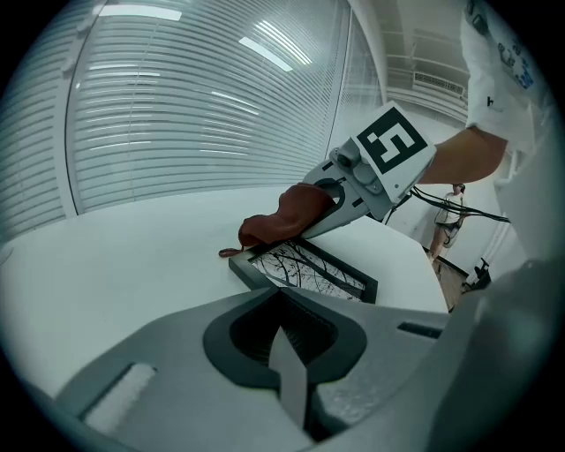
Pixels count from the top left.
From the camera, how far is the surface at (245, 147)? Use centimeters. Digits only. 44.1
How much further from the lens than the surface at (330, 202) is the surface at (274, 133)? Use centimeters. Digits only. 31.9
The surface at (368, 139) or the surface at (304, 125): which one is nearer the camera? surface at (368, 139)
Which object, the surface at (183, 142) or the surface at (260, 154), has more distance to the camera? surface at (260, 154)
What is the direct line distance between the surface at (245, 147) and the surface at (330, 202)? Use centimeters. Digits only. 41.5
